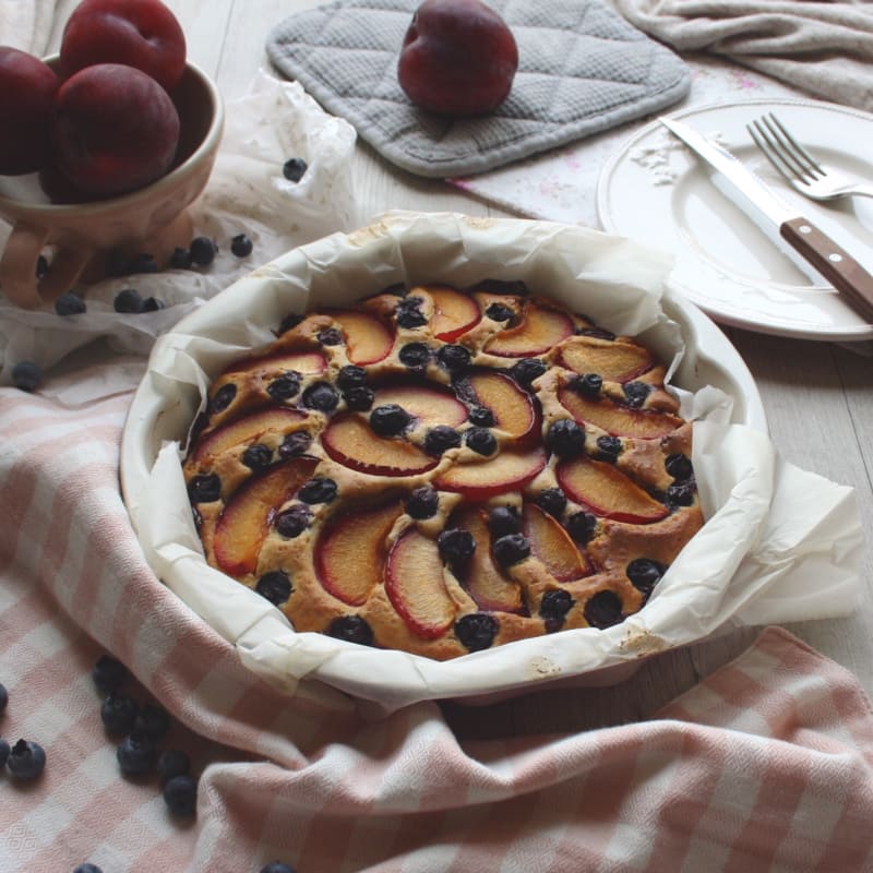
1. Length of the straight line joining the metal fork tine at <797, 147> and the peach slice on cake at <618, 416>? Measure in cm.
26.4 cm
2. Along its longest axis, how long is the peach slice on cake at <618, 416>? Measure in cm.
5.5 cm
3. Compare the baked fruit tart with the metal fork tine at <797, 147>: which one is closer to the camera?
the baked fruit tart
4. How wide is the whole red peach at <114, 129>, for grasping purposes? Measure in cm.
6.2 cm
